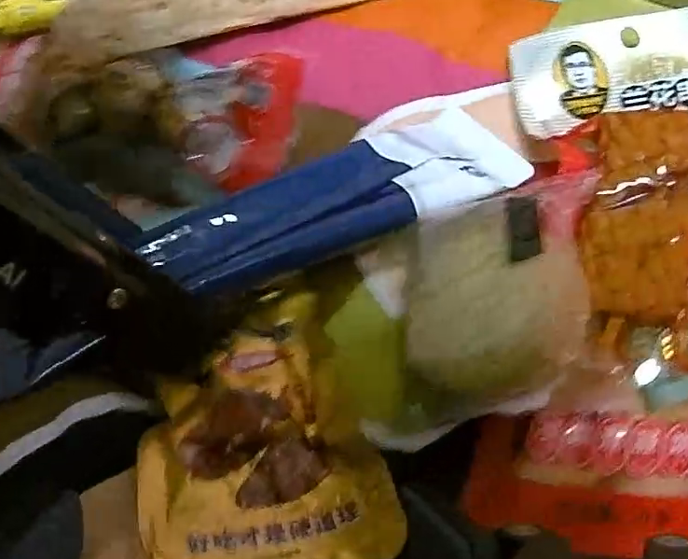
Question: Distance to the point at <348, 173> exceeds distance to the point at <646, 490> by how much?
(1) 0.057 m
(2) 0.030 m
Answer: (1)

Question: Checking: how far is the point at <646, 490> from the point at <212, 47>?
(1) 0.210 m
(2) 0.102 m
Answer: (1)

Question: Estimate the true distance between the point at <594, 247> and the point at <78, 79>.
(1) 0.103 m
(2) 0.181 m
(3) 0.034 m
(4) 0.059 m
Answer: (2)

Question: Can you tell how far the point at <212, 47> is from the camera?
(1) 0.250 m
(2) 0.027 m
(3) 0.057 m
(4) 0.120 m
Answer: (1)

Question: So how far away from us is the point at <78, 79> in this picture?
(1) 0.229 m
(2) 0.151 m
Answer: (1)

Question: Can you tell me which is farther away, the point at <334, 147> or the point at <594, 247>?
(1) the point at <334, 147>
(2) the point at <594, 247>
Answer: (1)

